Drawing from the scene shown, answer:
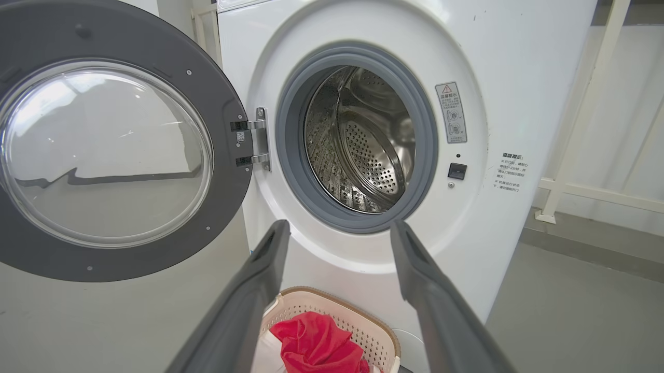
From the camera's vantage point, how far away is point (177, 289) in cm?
80.6

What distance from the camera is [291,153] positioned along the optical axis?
22.63 inches

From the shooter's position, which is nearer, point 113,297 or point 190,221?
point 190,221

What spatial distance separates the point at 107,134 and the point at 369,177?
27.29 inches

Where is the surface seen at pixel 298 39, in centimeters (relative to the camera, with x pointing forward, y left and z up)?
(44.4, 5.8, 29.7)

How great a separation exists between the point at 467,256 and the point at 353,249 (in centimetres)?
22.4

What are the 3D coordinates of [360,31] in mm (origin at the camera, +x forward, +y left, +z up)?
(379, -45, 266)

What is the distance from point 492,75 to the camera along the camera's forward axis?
0.295 metres

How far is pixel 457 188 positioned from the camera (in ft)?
1.245

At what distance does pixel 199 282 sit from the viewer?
0.836 m

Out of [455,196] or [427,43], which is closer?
[427,43]

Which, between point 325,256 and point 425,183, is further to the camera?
point 325,256

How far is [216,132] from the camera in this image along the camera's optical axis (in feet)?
1.630

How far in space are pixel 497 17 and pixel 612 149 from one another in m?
1.181

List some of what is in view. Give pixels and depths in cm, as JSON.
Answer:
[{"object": "small sticker", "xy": [240, 137], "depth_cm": 53.2}, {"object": "grey sticker", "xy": [450, 112], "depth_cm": 34.9}, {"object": "washing machine", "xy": [498, 62], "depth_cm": 28.7}, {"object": "drum", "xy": [363, 144], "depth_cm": 86.0}]

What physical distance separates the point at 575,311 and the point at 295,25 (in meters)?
1.048

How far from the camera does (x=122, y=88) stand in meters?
0.382

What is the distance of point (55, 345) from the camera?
612mm
